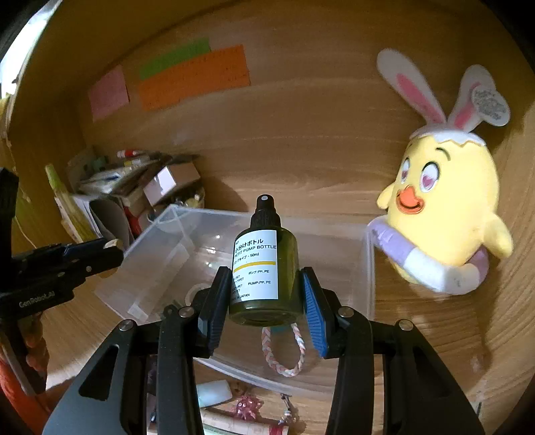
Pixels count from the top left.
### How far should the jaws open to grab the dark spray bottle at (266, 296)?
36 millimeters.

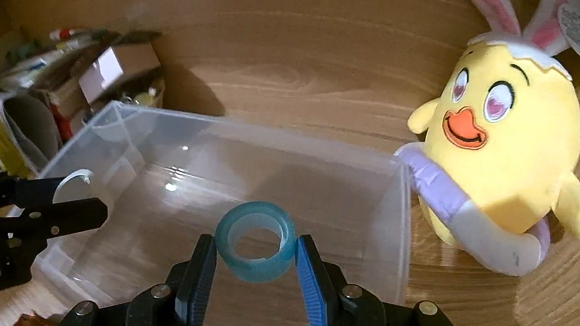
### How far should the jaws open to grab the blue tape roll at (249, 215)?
38 millimeters.

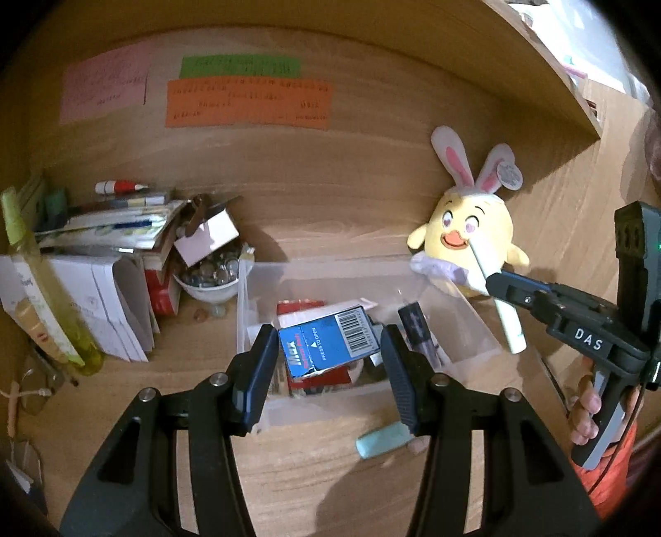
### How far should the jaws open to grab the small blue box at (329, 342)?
25 millimeters.

